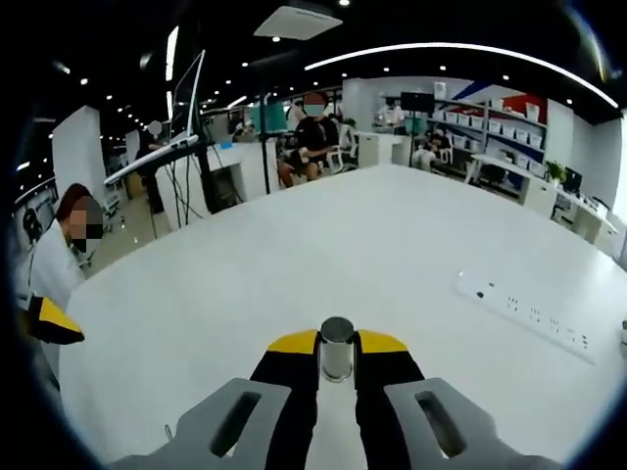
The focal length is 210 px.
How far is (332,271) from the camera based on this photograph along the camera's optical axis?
253mm

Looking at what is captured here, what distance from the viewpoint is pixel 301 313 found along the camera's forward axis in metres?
0.20

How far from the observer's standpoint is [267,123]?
56.66 inches

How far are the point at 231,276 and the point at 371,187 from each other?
42.4 cm

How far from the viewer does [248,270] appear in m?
0.25

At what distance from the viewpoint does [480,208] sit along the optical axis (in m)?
0.44

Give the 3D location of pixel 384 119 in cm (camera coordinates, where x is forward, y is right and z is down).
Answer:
(400.1, 128.7, -267.6)

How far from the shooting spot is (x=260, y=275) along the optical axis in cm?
24.5

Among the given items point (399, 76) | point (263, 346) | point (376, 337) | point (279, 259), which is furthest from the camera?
point (399, 76)

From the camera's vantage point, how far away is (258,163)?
5.970 feet

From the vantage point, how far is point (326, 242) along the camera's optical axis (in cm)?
30.8

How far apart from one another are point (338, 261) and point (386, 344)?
0.595 feet

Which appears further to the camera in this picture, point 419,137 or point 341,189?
point 419,137

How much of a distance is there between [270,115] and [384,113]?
361.3 cm

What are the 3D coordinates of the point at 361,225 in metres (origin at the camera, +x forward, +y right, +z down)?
(0.352, 0.058, -0.022)

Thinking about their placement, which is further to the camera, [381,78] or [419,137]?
[381,78]

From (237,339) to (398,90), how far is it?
6133mm

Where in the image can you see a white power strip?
(524, 309)
